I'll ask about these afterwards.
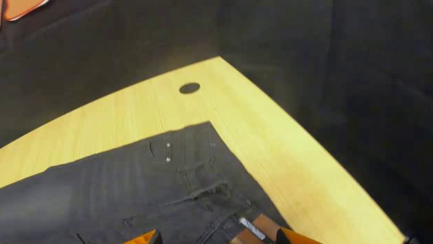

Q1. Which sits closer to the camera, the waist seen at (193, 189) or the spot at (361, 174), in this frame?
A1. The waist seen at (193, 189) is nearer the lens.

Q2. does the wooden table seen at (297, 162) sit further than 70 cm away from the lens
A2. no

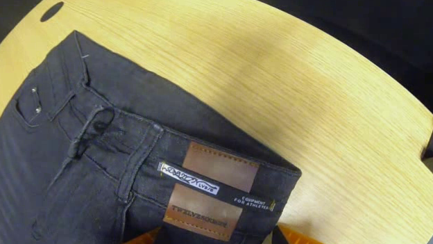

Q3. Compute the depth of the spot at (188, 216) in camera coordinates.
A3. The depth is 12.8 cm.

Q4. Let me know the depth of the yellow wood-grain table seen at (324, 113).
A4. 15.8 cm.

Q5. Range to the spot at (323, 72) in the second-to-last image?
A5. It's about 64.5 cm away.

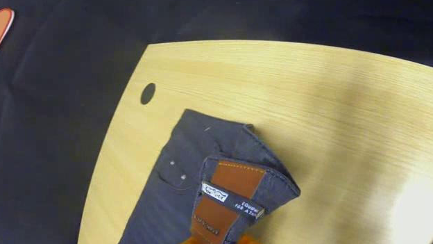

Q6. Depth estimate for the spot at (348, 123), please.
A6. Its depth is about 21.2 cm.

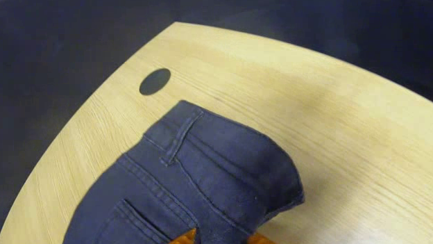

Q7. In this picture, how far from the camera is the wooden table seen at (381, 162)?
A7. Roughly 14.9 cm.

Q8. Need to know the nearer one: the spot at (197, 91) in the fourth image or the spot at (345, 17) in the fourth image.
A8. Going with the spot at (197, 91) in the fourth image.

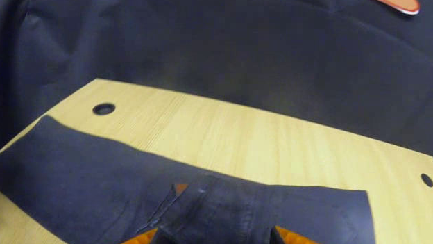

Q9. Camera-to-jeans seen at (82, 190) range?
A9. Roughly 26.5 cm.

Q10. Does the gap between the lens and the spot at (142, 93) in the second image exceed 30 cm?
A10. no

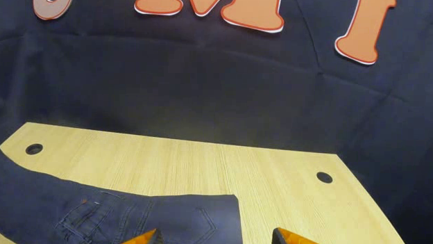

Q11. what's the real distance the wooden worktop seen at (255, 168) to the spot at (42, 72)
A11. Around 75.5 cm.

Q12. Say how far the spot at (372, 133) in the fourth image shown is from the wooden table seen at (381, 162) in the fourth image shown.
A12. Roughly 3.2 cm.

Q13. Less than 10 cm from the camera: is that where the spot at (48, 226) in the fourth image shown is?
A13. no

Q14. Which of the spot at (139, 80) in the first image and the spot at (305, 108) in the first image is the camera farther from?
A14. Looks like the spot at (305, 108) in the first image.

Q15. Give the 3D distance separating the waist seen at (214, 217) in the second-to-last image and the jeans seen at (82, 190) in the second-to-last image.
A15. It comes to 19.5 cm.

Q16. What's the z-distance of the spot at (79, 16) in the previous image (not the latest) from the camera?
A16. 51.4 cm from the camera.

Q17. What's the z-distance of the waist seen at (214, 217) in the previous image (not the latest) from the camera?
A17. Approximately 23.2 cm.

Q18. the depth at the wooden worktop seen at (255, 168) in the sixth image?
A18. That's 59.6 cm.

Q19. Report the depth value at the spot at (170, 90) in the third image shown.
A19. About 43.3 cm from the camera.

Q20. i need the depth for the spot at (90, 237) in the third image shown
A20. Somewhere near 49.6 cm.

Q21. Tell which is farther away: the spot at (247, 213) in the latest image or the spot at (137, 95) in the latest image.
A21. The spot at (137, 95) in the latest image, by depth.

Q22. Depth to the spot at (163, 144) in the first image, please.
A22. Around 40.0 cm.

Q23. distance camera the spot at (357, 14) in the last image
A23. 44.5 cm.

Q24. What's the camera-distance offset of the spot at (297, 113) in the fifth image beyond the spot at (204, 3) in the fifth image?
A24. It's 10.8 cm farther away.

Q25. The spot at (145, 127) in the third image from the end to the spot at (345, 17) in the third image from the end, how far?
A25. Just about 53.4 cm.

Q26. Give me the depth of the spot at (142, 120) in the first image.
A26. 48.7 cm or so.

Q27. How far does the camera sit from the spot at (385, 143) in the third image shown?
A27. 17.8 cm from the camera.

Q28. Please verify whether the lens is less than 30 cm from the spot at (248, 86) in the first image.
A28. no

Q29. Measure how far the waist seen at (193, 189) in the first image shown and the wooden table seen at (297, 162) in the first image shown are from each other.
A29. Somewhere around 17.3 cm.

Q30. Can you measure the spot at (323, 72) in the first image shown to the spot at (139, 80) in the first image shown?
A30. It comes to 56.9 cm.

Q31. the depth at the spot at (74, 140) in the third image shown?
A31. 49.5 cm from the camera.

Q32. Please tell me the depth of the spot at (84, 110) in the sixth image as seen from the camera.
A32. Around 61.6 cm.

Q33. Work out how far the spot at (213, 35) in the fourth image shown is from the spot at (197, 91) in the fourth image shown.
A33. About 13.9 cm.

